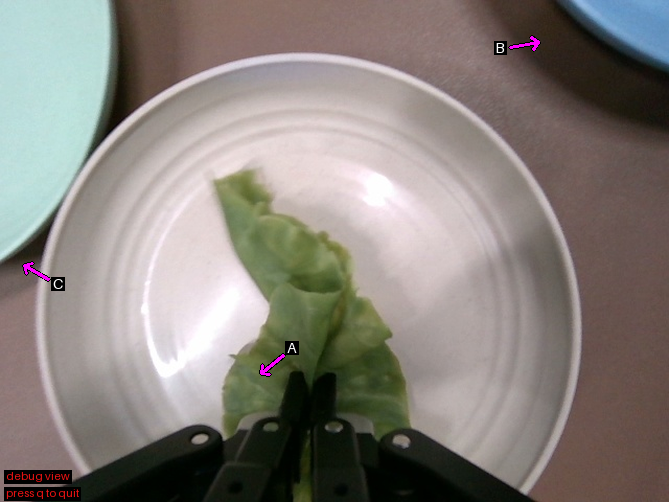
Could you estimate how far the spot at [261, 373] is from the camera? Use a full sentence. The camera is separated from the spot at [261, 373] by 150 millimetres.
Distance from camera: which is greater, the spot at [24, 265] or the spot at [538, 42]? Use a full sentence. Of the pair the spot at [24, 265] and the spot at [538, 42], the one farther out is the spot at [24, 265].
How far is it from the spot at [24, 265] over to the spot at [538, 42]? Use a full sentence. The Euclidean distance from the spot at [24, 265] to the spot at [538, 42] measures 233 millimetres.
